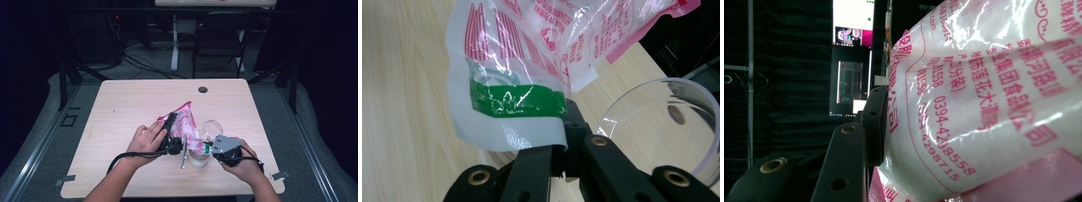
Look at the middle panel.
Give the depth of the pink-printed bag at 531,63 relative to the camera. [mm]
It's 84mm away.
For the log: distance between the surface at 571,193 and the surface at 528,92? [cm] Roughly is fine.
It comes to 20cm.
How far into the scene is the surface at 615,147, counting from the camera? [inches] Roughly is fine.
About 3in.
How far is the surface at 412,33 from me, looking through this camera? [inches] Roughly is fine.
It's about 10in away.
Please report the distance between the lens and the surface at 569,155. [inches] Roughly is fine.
About 3in.
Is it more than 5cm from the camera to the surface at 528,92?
yes
